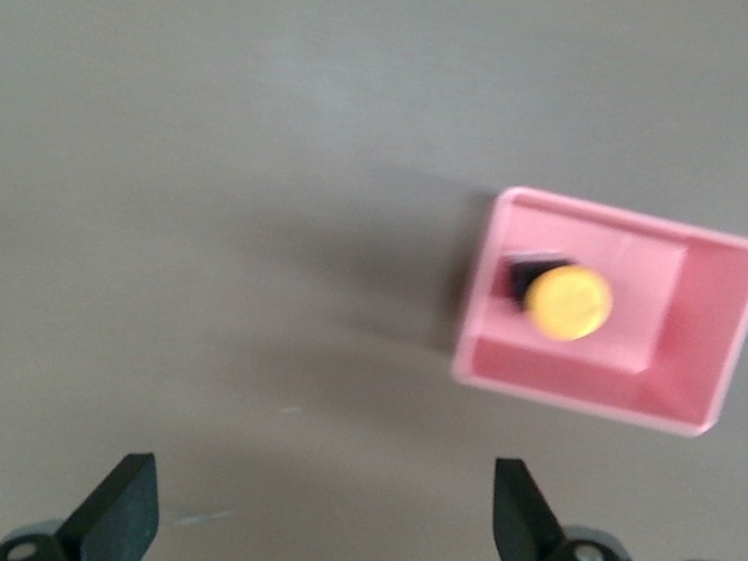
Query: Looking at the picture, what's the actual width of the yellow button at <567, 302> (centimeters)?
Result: 4.0
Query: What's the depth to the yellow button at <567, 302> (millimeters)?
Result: 290
